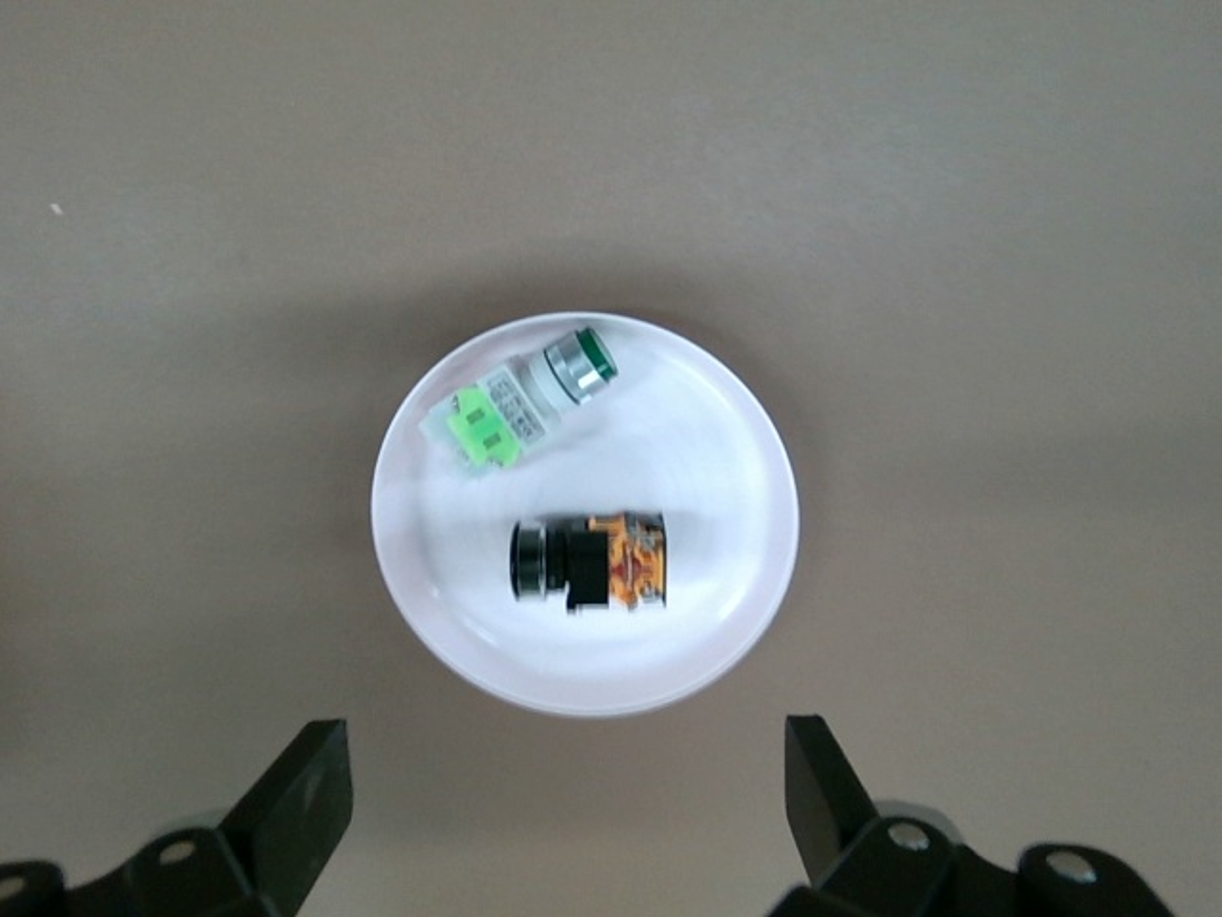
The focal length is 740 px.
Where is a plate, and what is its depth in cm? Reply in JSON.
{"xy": [676, 440], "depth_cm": 32.2}
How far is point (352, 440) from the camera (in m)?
0.333
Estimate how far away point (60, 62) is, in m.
0.294
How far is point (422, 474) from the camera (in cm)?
32.9
